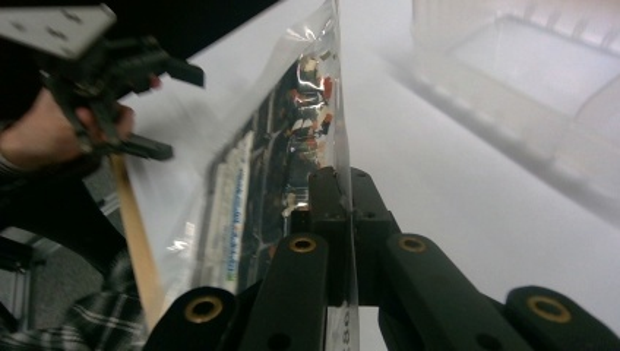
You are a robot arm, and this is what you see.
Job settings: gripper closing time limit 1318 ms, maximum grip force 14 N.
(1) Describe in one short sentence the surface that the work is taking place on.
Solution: The work is on a white tabletop with a light wooden-looking edge.
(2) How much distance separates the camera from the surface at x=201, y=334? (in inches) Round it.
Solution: 2
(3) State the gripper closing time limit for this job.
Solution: 1318 ms
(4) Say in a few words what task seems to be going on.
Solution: Gripping a clear plastic package
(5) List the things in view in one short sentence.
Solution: In view are a black gripper, a clear plastic package with dark printing, a translucent plastic container, a white table, a second black gripper, and a person's hand.
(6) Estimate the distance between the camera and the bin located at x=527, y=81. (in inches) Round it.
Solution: 12
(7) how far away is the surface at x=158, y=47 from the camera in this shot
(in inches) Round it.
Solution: 13
